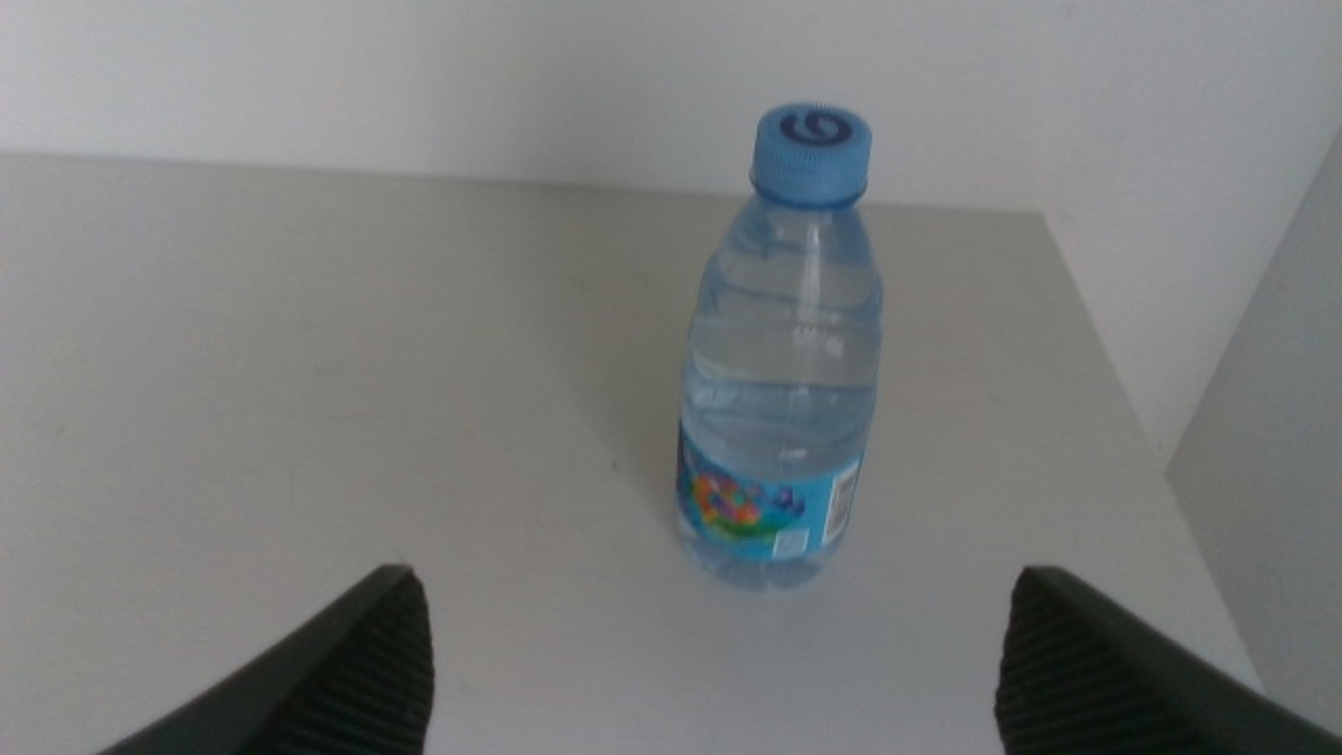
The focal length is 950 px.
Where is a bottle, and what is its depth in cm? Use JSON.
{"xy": [785, 328], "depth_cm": 27.5}
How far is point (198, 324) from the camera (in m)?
0.445
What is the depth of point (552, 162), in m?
0.546
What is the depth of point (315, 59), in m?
0.514
